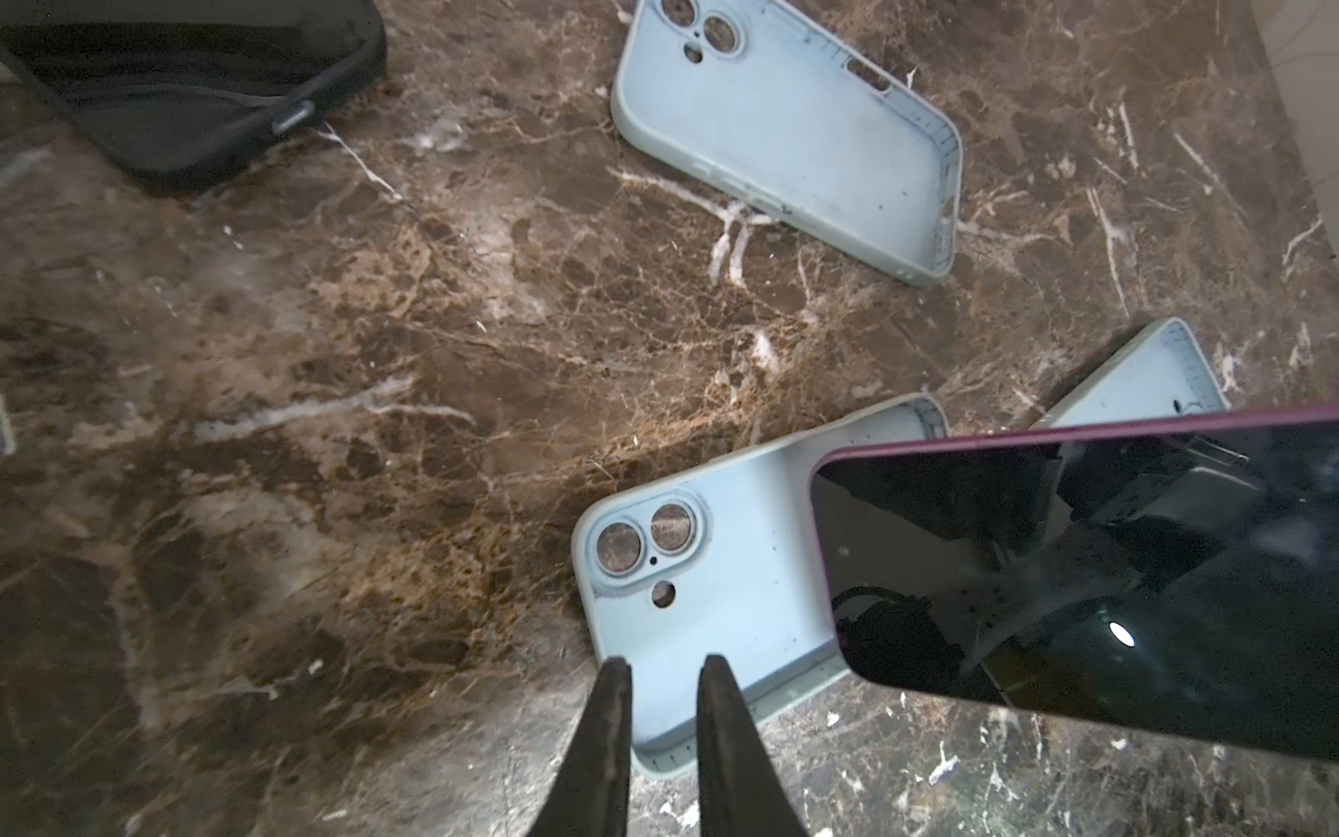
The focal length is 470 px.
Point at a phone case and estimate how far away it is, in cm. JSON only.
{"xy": [750, 608], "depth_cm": 15.4}
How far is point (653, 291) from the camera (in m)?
0.156
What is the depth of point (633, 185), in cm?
15.9
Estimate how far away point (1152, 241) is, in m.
0.271
